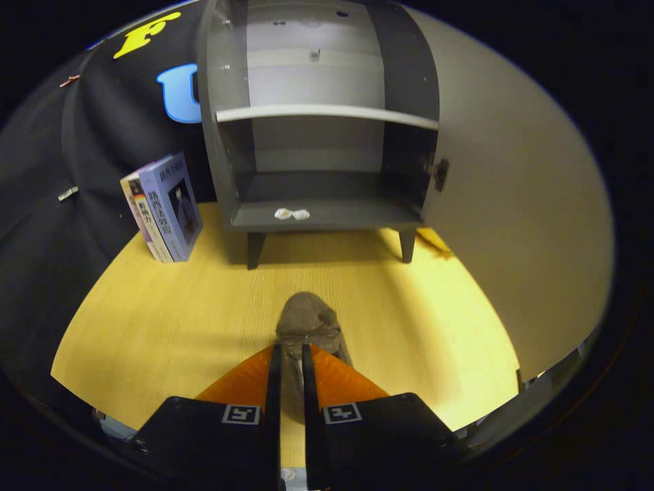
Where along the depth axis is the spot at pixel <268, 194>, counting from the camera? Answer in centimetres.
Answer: 42.7 centimeters
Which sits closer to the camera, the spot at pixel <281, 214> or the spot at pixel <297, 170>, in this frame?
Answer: The spot at pixel <281, 214>
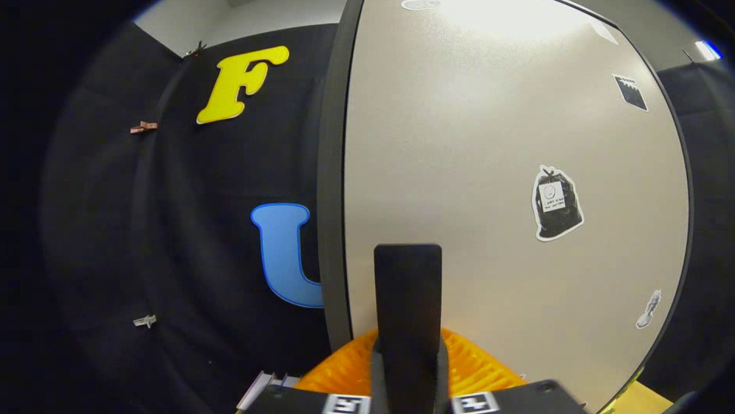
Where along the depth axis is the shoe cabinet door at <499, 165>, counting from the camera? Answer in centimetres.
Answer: 13.8 centimeters
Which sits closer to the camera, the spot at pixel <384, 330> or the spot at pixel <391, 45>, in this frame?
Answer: The spot at pixel <384, 330>
